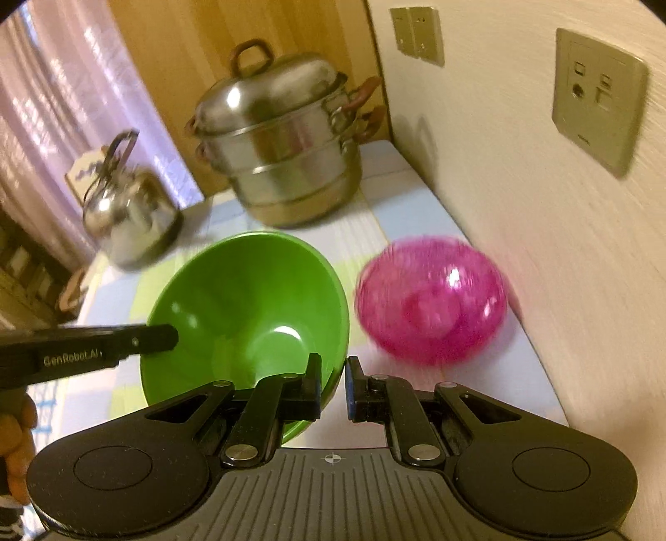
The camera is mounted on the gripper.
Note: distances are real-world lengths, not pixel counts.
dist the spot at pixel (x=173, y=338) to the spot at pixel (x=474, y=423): 0.181 m.
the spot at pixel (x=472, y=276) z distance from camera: 0.365 m.
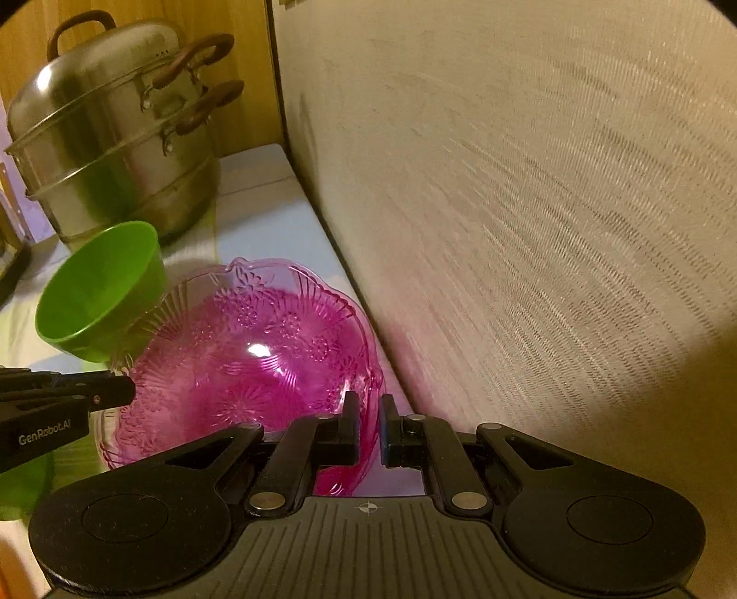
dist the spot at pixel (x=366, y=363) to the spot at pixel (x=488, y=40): 0.161 m.
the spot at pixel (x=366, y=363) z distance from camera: 0.189 m.
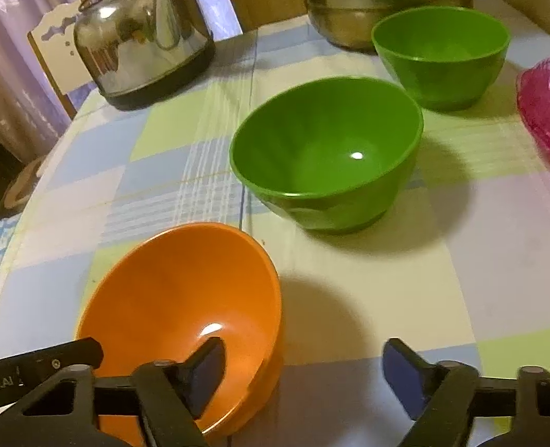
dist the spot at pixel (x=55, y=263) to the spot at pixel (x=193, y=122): 0.261 m.
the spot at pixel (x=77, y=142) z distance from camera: 0.615 m.
